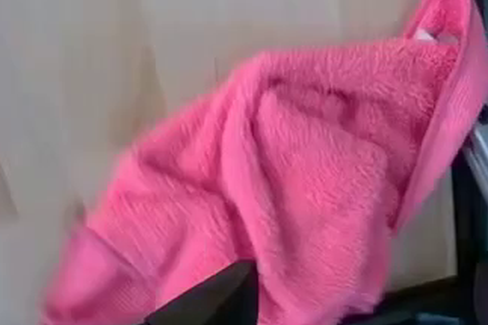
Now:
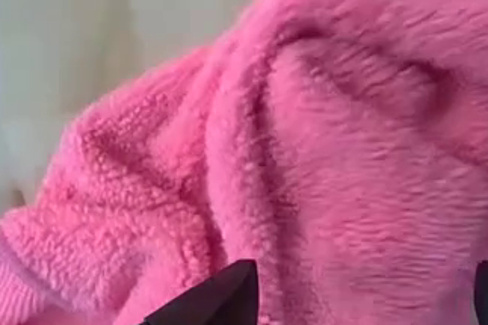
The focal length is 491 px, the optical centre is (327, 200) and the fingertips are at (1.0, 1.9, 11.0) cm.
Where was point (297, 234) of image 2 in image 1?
[284, 195]
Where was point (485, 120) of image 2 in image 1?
[376, 118]
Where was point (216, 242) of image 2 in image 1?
[234, 212]
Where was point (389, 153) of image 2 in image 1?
[329, 142]
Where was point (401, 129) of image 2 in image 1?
[333, 128]
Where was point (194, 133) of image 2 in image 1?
[209, 148]
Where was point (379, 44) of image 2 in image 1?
[315, 83]
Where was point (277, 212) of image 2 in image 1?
[271, 184]
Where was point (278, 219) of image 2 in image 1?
[272, 189]
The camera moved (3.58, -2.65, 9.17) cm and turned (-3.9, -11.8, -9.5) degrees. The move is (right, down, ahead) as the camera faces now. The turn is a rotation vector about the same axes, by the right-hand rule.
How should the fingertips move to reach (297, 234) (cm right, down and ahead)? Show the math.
Same point in image 1: (284, 195)
Lens distortion: small
With the camera's turn undone = (284, 195) rotated by (3.9, 11.8, 9.5) degrees = (389, 163)
Shift in x = 389 − 297 = 92 px
Pixels from centre = 389 − 327 = 62 px
Depth = (focal length × move right − pixels from centre × move ahead) ÷ shift = (491 × 3.58 − 62 × 9.17) ÷ 92 = (1757.78 − 568.54) ÷ 92 = 1189.24 ÷ 92 = 12.9 cm
Right of the camera = (x − centre x) × depth ÷ focal length = (297 − 327) × 12.9 ÷ 491 = -0.8 cm
Down from the camera = (y − centre y) × depth ÷ focal length = (234 − 200) × 12.9 ÷ 491 = 0.9 cm
From the fingertips = (right, down, depth) − fingertips = (-0.8, 0.9, 12.9) − (1.0, 1.9, 11.0) = (-1.8, -1.0, 1.9) cm
Is that point where the fingertips would close? no
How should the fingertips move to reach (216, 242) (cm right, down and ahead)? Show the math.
Same point in image 1: (234, 212)
Lens distortion: small
With the camera's turn undone = (234, 212) rotated by (3.9, 11.8, 9.5) degrees = (338, 172)
Shift in x = 338 − 216 = 122 px
Pixels from centre = 338 − 327 = 11 px
Depth = (focal length × move right − pixels from centre × move ahead) ÷ shift = (491 × 3.58 − 11 × 9.17) ÷ 122 = (1757.78 − 100.87) ÷ 122 = 1656.91 ÷ 122 = 13.6 cm
Right of the camera = (x − centre x) × depth ÷ focal length = (216 − 327) × 13.6 ÷ 491 = -3.1 cm
Down from the camera = (y − centre y) × depth ÷ focal length = (242 − 200) × 13.6 ÷ 491 = 1.2 cm
From the fingertips = (right, down, depth) − fingertips = (-3.1, 1.2, 13.6) − (1.0, 1.9, 11.0) = (-4.1, -0.7, 2.6) cm
Is that point where the fingertips would close? no
